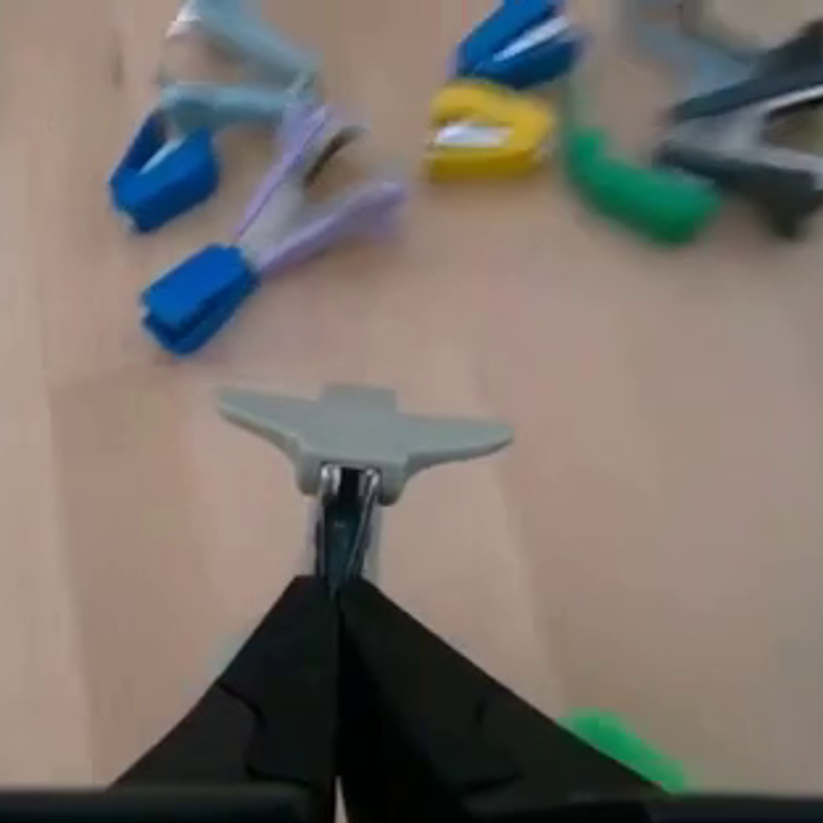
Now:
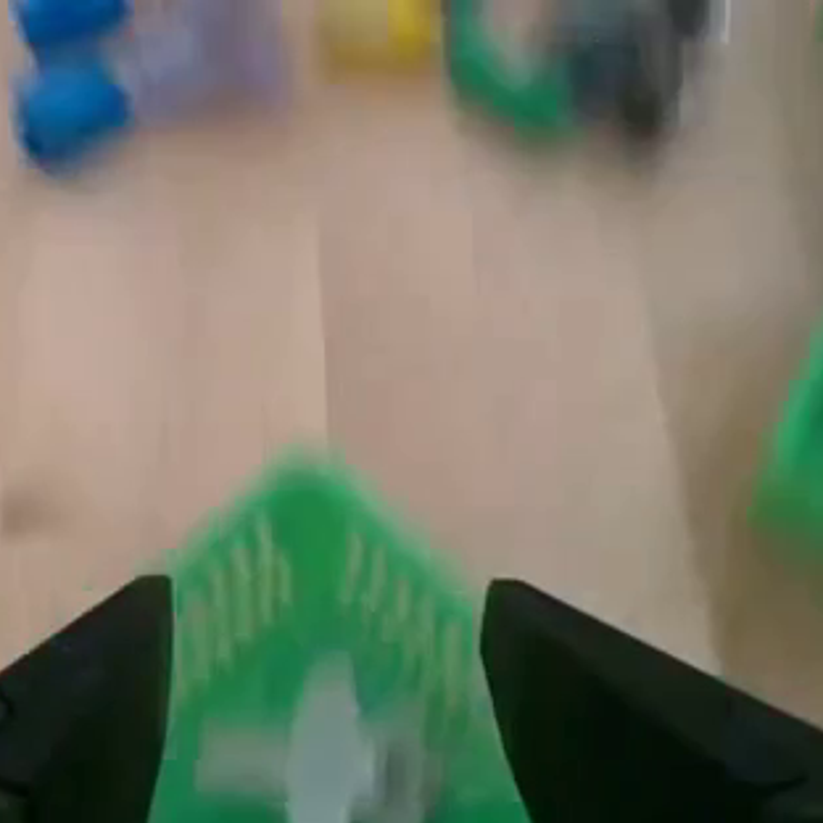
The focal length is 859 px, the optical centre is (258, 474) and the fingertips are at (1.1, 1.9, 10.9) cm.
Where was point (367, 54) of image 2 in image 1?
[472, 164]
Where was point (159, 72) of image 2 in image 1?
[270, 225]
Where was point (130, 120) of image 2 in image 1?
[255, 284]
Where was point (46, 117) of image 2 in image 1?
[171, 302]
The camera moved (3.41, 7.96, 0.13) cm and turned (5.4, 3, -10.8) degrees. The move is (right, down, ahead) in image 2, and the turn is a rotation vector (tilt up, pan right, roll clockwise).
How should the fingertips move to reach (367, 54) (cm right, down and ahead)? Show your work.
Match in image 1: (472, 164)
Lens distortion: small
Without the rotation = (472, 164) rotated by (-5.4, -3, 10.8) degrees = (465, 295)
Parallax in y = 295 − 54 = 241 px
Pixels from centre = 295 − 474 = -179 px
Depth = (focal length × move down − pixels from centre × move ahead) ÷ parallax = (859 × 7.96 − (-179) × 0.13) ÷ 241 = (6837.64 − (-23.27)) ÷ 241 = 6860.91 ÷ 241 = 28.5 cm
Right of the camera ≈ 3.7 cm
Down from the camera ≈ -14.1 cm
Offset = (right, down, depth) − fingertips = (3.7, -14.1, 28.5) − (1.1, 1.9, 10.9) = (2.6, -16.0, 17.6) cm
Between the fingers? no
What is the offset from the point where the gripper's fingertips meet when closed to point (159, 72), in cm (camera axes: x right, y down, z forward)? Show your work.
Match in image 1: (270, 225)
Lens distortion: small
Without the rotation = (270, 225) rotated by (-5.4, -3, 10.8) degrees = (263, 313)
Parallax in y = 313 − 72 = 241 px
Pixels from centre = 313 − 474 = -161 px
Depth = (focal length × move down − pixels from centre × move ahead) ÷ parallax = (859 × 7.96 − (-161) × 0.13) ÷ 241 = (6837.64 − (-20.93)) ÷ 241 = 6858.57 ÷ 241 = 28.5 cm
Right of the camera = (x − centre x) × depth ÷ focal length = (159 − 258) × 28.5 ÷ 859 = -3.3 cm
Down from the camera = (y − centre y) × depth ÷ focal length = (72 − 474) × 28.5 ÷ 859 = -13.3 cm
Offset = (right, down, depth) − fingertips = (-3.3, -13.3, 28.5) − (1.1, 1.9, 10.9) = (-4.4, -15.2, 17.6) cm
Between the fingers? no
